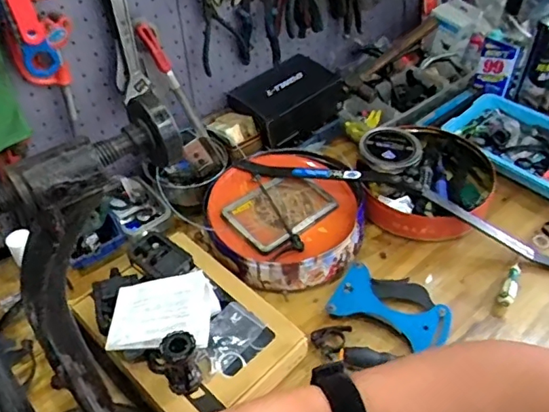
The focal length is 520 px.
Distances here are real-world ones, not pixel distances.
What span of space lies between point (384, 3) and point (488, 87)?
32.5 cm

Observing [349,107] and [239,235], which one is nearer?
[239,235]

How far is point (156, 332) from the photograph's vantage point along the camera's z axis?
74.5cm

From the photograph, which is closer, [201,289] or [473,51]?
[201,289]

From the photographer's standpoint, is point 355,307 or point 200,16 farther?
point 200,16

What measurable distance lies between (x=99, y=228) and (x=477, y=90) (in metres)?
0.940

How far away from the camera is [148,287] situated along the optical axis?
809 millimetres

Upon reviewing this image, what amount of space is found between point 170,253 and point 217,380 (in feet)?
0.764

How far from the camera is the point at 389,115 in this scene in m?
1.212

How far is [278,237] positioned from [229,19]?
0.443 metres

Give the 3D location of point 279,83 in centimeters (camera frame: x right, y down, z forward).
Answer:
(1.2, -25.7, 110.3)

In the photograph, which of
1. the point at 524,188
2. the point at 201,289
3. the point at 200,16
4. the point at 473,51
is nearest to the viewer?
the point at 201,289

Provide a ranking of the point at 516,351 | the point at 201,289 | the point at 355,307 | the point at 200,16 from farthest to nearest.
the point at 200,16 → the point at 355,307 → the point at 201,289 → the point at 516,351

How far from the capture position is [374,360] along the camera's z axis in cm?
80.7

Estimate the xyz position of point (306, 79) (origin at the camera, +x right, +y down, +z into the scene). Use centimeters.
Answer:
(6.9, -27.2, 112.5)

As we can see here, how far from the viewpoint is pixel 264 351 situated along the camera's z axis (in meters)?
0.792

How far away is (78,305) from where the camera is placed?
0.839 m

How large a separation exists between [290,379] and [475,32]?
38.41 inches

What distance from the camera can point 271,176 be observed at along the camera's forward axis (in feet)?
3.317

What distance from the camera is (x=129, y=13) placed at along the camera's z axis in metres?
0.870

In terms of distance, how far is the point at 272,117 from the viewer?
113.8 cm

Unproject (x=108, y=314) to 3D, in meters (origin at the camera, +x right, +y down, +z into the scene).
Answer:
(-0.255, 0.167, 0.817)

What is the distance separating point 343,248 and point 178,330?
0.337 meters
